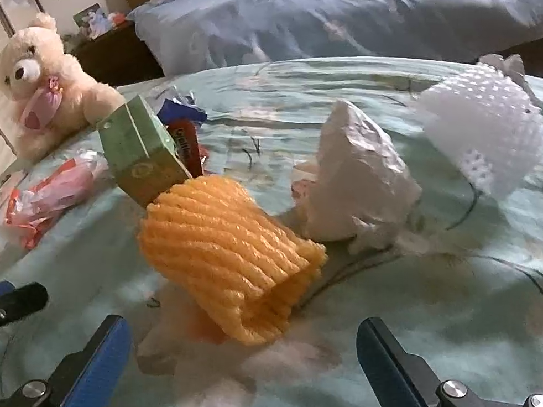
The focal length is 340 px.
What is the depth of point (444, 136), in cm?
17.2
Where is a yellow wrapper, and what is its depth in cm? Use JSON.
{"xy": [207, 236], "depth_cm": 13.9}
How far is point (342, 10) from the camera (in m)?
0.472
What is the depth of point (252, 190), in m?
0.236
